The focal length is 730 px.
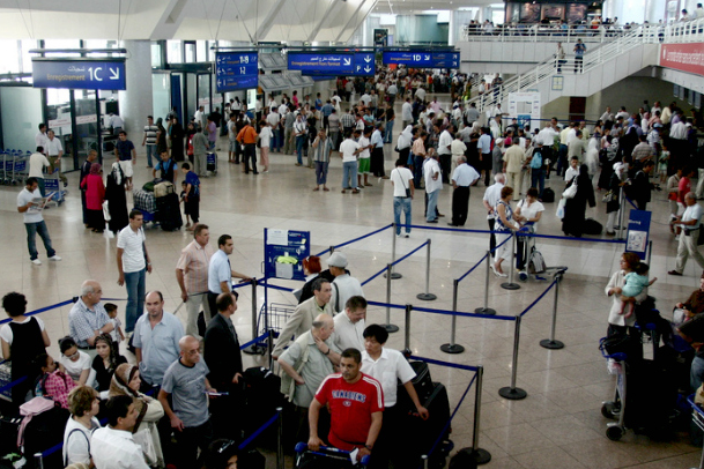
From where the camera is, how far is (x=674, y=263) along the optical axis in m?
13.4

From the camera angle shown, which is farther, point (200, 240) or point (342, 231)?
point (342, 231)

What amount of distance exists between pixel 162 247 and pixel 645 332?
28.8 feet

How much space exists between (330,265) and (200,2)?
908 inches

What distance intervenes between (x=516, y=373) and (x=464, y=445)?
1501 millimetres

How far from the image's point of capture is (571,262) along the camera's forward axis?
1348 cm

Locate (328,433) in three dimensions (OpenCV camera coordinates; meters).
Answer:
(-0.19, 1.60, 5.83)

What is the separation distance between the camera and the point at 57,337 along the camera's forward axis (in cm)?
915

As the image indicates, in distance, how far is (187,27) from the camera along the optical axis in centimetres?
3002

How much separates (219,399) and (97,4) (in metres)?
19.1

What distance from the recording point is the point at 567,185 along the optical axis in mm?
17181

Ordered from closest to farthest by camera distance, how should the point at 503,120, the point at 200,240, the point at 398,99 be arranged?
the point at 200,240 → the point at 503,120 → the point at 398,99

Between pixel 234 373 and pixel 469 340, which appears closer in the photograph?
pixel 234 373

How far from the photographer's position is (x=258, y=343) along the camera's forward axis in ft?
29.5

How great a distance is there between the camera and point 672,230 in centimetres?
1437

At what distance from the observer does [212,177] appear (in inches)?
851

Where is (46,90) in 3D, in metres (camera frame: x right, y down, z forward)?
(-8.62, -4.06, 20.24)

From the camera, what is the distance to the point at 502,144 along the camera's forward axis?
1994cm

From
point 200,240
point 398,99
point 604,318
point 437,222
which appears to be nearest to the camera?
point 200,240

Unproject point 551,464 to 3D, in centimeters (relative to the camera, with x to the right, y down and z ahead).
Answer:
(182, 211, 676)

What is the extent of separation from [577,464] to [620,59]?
86.8 feet

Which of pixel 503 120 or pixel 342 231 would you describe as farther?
pixel 503 120

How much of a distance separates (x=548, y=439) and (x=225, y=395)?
10.5 ft
